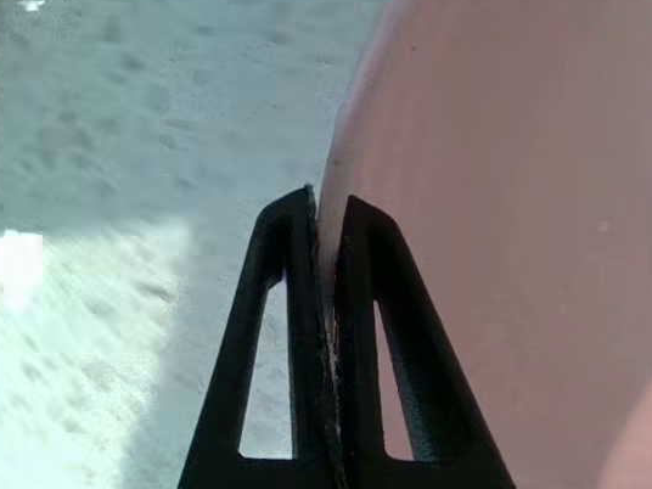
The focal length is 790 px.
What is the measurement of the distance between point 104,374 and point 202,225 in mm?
33

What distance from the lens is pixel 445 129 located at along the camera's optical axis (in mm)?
139

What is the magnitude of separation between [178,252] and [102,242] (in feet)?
0.042

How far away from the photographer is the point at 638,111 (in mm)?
151

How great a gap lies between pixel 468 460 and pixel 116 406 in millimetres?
77

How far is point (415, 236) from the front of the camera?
145mm

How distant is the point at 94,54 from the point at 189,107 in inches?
0.66

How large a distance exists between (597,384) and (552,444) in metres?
0.016

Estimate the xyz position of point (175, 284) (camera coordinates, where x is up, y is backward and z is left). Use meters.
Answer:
(-0.007, -0.137, 0.026)

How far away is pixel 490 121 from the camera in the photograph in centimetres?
14.1

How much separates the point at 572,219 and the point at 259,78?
6.8 centimetres

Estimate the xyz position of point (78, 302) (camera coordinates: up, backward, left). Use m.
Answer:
(-0.010, -0.133, 0.043)

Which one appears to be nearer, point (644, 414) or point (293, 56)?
point (293, 56)

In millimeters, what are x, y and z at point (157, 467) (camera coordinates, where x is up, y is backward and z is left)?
(-43, -150, 33)

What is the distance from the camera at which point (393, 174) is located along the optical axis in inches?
5.44

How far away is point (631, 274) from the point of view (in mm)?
168

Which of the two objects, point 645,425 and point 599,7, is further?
point 645,425

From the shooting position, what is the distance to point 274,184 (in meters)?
0.134

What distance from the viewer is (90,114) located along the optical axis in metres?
0.122

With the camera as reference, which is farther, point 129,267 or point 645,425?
point 645,425

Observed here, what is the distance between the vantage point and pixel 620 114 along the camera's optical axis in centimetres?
15.0
